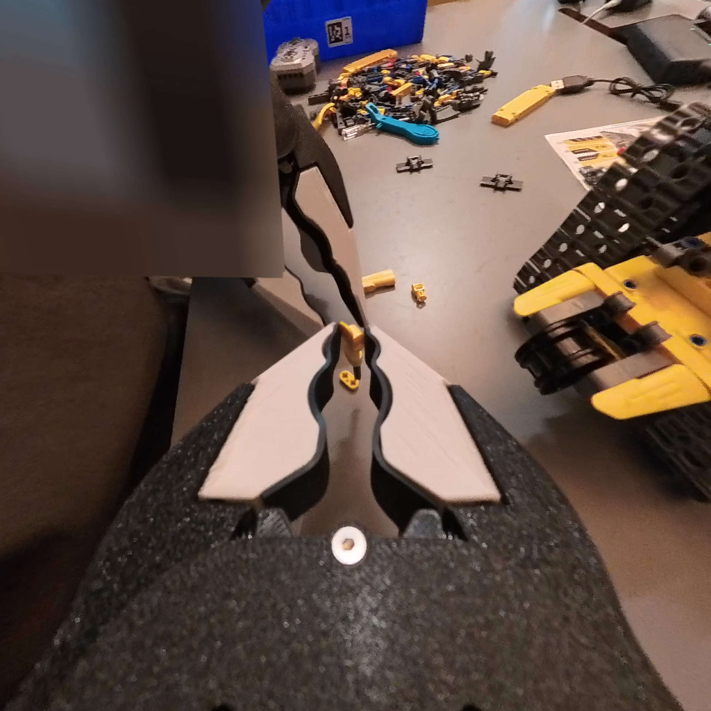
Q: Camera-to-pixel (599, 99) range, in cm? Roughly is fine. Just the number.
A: 35
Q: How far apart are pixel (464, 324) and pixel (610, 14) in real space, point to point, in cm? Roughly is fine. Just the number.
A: 65
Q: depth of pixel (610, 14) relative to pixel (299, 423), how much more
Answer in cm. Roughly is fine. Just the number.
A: 38
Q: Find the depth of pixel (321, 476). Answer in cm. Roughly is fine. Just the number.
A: 7
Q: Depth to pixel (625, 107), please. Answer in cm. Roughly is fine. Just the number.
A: 33
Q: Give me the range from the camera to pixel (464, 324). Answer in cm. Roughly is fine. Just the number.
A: 22
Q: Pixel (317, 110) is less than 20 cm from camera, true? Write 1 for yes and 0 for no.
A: 0
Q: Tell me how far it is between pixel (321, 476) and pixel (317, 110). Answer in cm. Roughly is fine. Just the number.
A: 50
